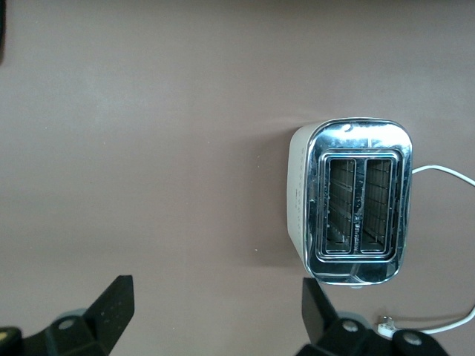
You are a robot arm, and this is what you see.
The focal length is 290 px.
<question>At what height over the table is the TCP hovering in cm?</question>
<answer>Approximately 43.1 cm.</answer>
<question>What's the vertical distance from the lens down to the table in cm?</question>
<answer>Approximately 58.6 cm.</answer>
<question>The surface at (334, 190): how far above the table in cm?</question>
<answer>Approximately 12.8 cm.</answer>
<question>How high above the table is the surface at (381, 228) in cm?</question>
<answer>Approximately 16.6 cm.</answer>
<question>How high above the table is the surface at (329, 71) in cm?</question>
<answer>Approximately 0.0 cm.</answer>
